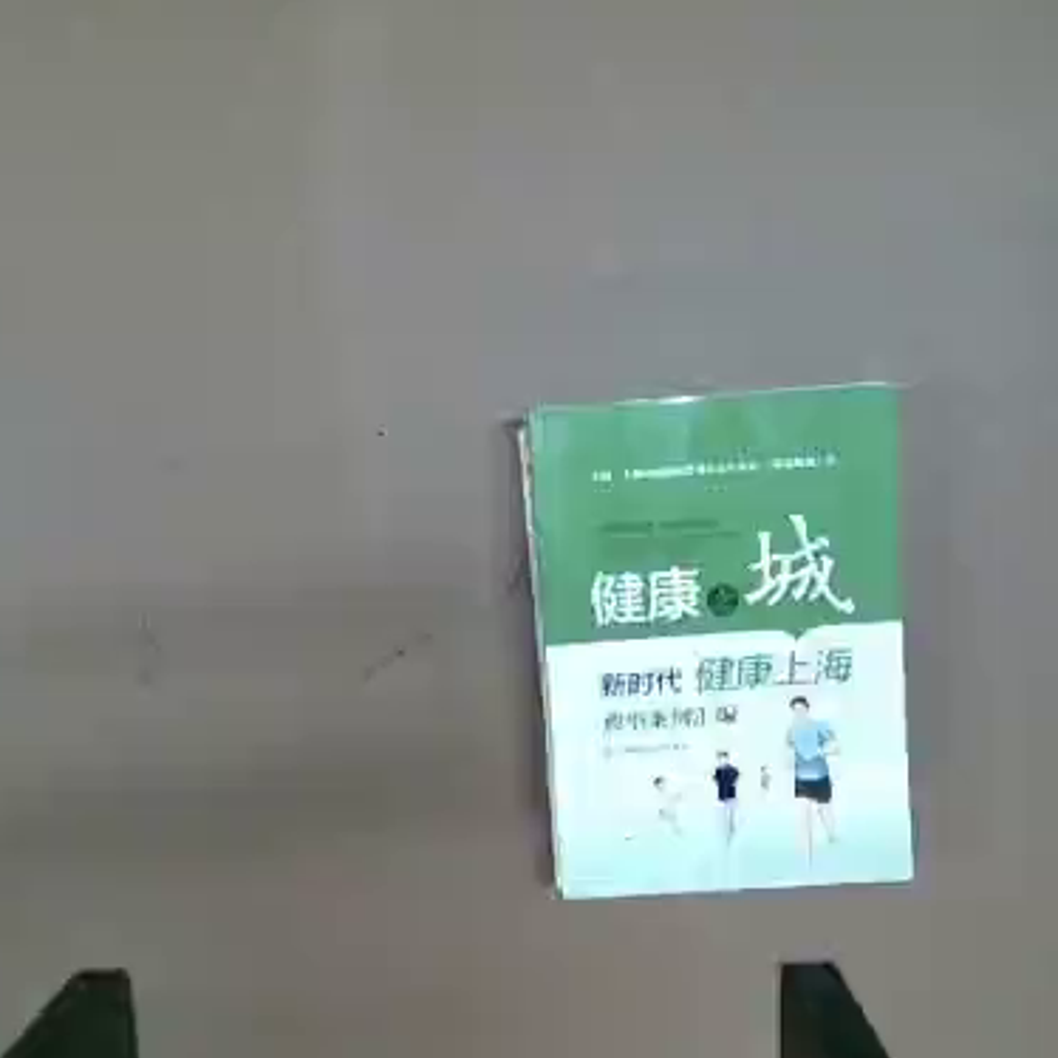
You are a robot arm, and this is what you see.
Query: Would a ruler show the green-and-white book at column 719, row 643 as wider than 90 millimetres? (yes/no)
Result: yes
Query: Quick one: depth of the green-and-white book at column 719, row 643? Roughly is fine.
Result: 524 millimetres
